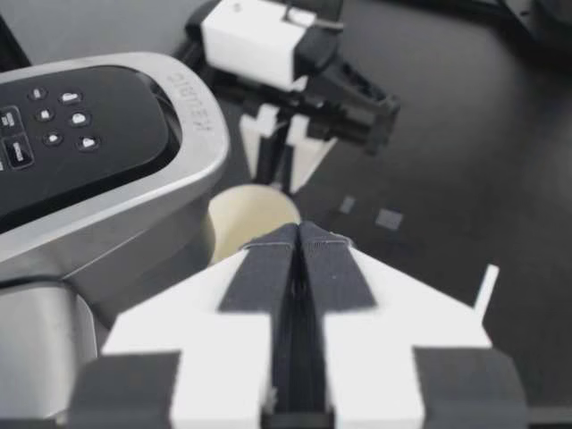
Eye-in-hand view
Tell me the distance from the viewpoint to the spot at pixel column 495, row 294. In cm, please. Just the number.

50.7

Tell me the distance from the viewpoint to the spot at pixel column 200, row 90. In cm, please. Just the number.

28.3

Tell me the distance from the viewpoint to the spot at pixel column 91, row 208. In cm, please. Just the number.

23.3

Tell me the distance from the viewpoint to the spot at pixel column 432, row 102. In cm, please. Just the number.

61.9

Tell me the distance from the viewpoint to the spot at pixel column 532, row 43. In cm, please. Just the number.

64.8

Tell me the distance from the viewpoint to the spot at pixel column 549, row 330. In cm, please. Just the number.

48.7

